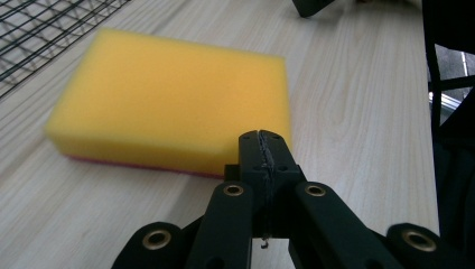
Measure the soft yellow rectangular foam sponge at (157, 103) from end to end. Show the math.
Real size ~ 11.4 cm
Opposite edges: (67, 89), (289, 125)
Size in pixels = sqrt((289 - 67)**2 + (125 - 89)**2) = 225 px
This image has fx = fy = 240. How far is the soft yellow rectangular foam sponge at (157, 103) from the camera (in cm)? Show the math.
Distance = focal length * real size / size in pixels = 240 * 11.4 / 225 = 12.2 cm
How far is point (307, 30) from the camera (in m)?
0.219
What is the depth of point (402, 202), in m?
0.148
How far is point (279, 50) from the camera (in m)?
0.198
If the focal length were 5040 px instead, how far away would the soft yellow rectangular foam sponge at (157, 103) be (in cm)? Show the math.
Distance = focal length * real size / size in pixels = 5040 * 11.4 / 225 = 255.4 cm
